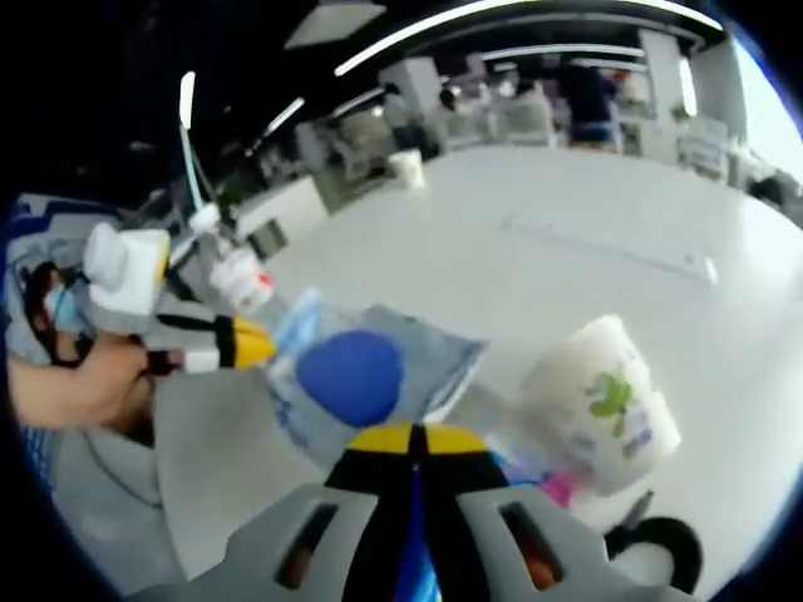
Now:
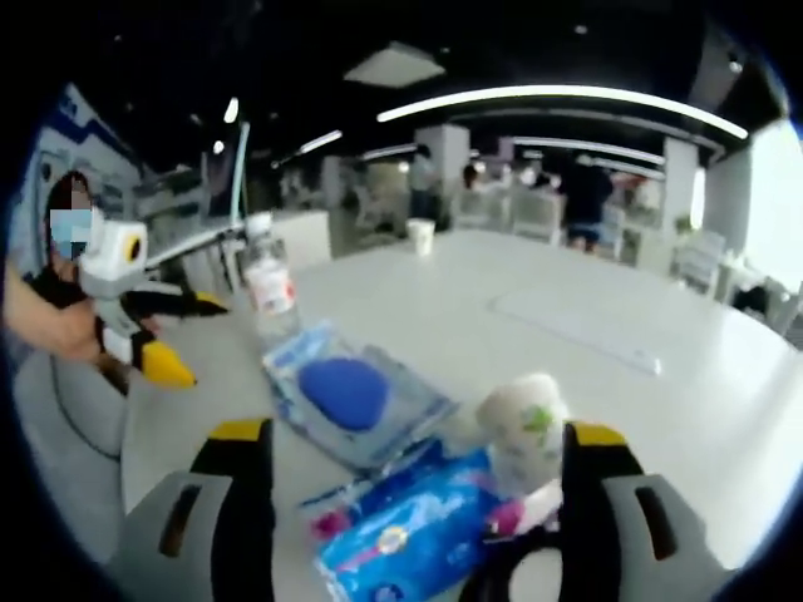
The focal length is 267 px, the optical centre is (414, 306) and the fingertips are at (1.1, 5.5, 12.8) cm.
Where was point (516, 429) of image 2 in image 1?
[582, 412]
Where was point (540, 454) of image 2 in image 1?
[619, 447]
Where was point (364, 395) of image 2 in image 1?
[373, 372]
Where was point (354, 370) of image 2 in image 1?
[358, 344]
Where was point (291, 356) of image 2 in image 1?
[284, 348]
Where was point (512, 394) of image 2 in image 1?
[568, 359]
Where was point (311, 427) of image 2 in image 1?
[313, 431]
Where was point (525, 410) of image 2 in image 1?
[590, 384]
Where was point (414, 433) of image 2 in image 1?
[436, 401]
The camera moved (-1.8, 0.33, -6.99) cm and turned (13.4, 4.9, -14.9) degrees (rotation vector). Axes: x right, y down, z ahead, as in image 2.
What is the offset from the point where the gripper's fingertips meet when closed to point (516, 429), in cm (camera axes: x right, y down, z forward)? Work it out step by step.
Same point in image 1: (582, 412)
Lens distortion: noticeable, but triangulation still works here
Corrected for the turn = (582, 412) rotated by (-13.4, -4.9, 14.9) degrees = (530, 529)
Parallax in y = 529 - 429 = 100 px
Pixels from centre = 529 - 306 = 223 px
Depth = (focal length * move down - pixels from centre * move ahead) / parallax = (267 * 0.33 - 223 * (-6.99)) / 100 = (88.11 - (-1558.77)) / 100 = 1646.88 / 100 = 16.5 cm
Right of the camera ≈ 7.3 cm
Down from the camera ≈ 8.8 cm
From the fingertips = (right, down, depth) - fingertips = (7.3, 8.8, 16.5) - (1.1, 5.5, 12.8) = (6.2, 3.3, 3.7) cm
If I closed now, would that point be between the fingertips? no
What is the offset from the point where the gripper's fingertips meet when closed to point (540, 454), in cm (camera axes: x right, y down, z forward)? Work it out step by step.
Same point in image 1: (619, 447)
Lens distortion: too large to triangulate
Depth ≈ 13.7 cm
Right of the camera ≈ 8.0 cm
Down from the camera ≈ 9.5 cm
From the fingertips = (right, down, depth) - fingertips = (8.0, 9.5, 13.7) - (1.1, 5.5, 12.8) = (6.9, 4.0, 0.9) cm
If I closed now, would that point be between the fingertips? no
